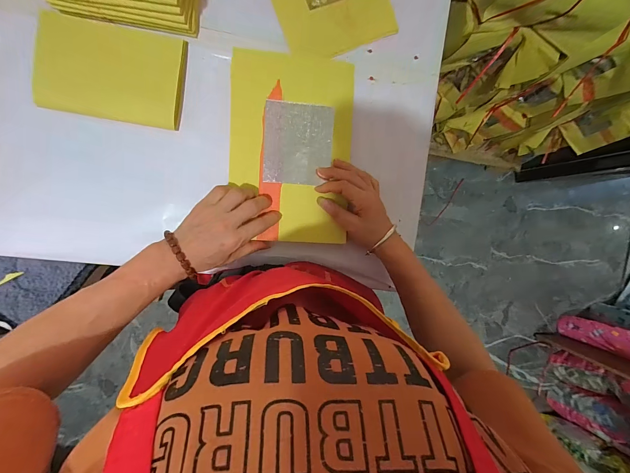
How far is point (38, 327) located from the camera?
0.25m

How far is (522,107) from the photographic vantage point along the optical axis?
2.895 feet

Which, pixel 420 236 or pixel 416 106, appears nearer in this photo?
pixel 416 106

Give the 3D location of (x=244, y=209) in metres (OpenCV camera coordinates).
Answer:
(-0.082, -0.032, 0.333)

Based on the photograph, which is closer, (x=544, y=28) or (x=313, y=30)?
(x=313, y=30)

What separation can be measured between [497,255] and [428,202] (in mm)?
471

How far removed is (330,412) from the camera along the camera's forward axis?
143 millimetres

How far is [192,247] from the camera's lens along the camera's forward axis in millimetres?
316

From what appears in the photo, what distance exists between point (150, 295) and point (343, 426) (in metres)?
0.25

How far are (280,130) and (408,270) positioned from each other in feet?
0.81

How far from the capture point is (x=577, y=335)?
1.45 meters

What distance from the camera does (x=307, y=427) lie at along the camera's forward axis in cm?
13.6

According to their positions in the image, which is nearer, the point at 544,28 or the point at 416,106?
the point at 416,106

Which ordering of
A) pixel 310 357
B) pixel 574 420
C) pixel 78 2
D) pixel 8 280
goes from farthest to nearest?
pixel 574 420 → pixel 8 280 → pixel 78 2 → pixel 310 357

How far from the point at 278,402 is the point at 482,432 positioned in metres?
0.12

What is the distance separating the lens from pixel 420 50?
0.41m

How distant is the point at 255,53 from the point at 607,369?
184.4 centimetres

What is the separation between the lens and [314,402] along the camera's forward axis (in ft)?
0.47

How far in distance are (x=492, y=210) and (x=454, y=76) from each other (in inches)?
34.72

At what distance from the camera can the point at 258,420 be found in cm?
13.3

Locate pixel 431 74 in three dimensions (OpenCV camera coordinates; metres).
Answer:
(0.171, -0.237, 0.417)

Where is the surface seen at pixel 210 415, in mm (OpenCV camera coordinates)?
(-48, 82, 131)

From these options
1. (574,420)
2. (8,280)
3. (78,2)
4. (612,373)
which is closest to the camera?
(78,2)
